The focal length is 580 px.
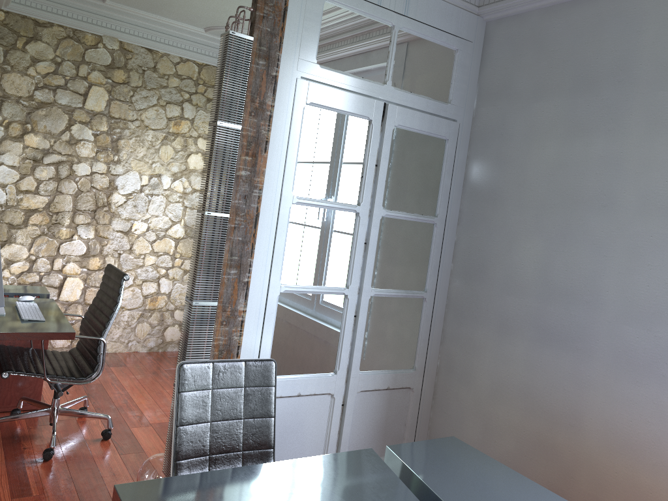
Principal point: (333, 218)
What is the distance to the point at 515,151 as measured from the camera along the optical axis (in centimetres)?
310

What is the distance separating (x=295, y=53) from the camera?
2.71 m

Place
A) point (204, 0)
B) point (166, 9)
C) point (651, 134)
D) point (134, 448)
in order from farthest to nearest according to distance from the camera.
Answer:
point (166, 9) → point (204, 0) → point (134, 448) → point (651, 134)

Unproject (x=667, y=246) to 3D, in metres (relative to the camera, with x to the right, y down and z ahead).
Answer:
(1.38, 0.12, 2.39)

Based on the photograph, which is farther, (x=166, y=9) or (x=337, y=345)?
(x=166, y=9)

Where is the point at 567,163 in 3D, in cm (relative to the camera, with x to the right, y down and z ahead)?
(114, -27, 282)

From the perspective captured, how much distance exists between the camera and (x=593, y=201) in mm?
2683

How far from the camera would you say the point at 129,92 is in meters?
5.15

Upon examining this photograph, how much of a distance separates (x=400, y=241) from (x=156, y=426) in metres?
2.07

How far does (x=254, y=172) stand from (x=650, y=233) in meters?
1.74

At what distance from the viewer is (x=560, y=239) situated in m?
2.81

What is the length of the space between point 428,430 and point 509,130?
1.79 m

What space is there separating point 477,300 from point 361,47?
213cm

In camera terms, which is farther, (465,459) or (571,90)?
(571,90)

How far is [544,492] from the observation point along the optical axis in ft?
6.92

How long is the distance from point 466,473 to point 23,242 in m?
4.10

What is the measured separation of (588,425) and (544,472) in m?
0.35

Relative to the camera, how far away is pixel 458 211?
3.38 metres

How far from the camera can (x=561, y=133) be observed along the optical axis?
9.41 ft

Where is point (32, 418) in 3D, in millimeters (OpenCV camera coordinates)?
(-1912, 1269, 3660)

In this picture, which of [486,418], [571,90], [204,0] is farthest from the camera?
[204,0]

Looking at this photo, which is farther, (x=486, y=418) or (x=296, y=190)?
(x=486, y=418)

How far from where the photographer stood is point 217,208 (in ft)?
8.35
